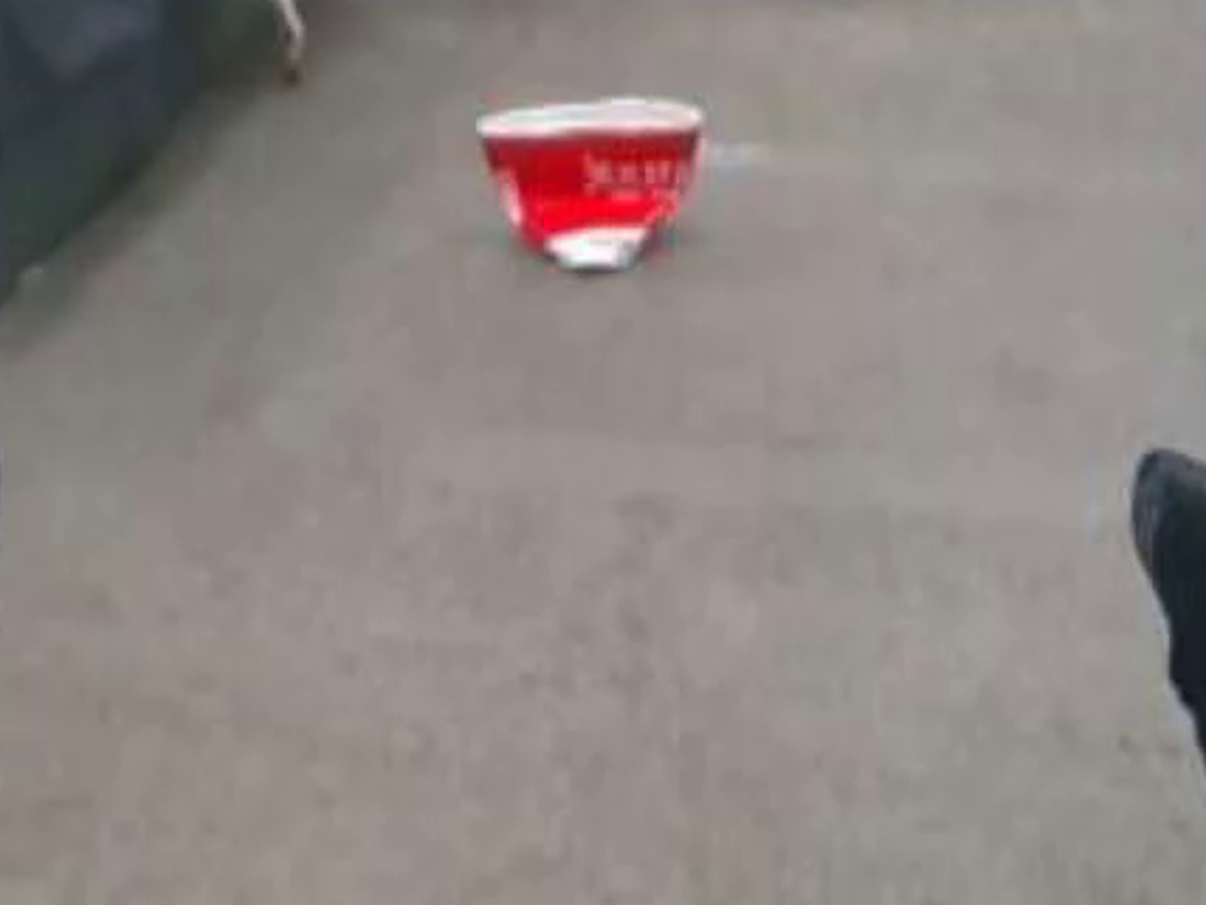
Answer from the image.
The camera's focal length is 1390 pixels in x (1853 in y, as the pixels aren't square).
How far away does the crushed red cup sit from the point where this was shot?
The crushed red cup sits 97.8 centimeters from the camera.
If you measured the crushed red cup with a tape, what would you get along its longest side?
Judging from the image, the crushed red cup is about 13.5 centimeters long.
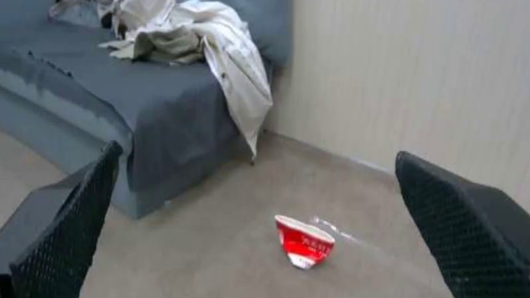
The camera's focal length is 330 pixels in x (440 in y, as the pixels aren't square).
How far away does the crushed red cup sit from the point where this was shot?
The crushed red cup sits 82.5 centimeters from the camera.
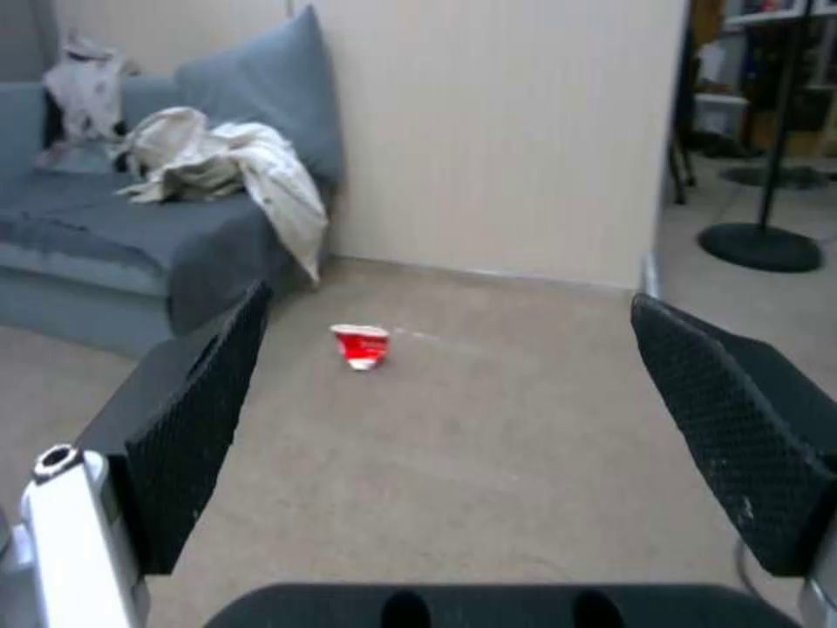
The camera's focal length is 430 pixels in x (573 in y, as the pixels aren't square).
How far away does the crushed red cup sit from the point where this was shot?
The crushed red cup sits 111.4 centimeters from the camera.
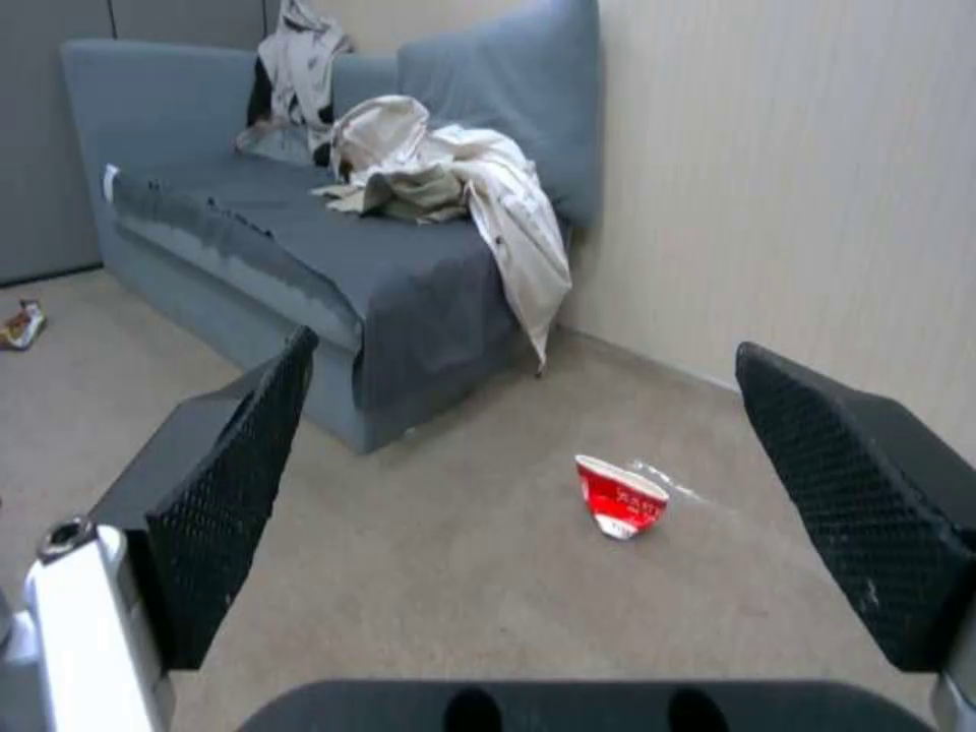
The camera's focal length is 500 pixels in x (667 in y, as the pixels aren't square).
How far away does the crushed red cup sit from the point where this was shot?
The crushed red cup sits 81.7 centimeters from the camera.
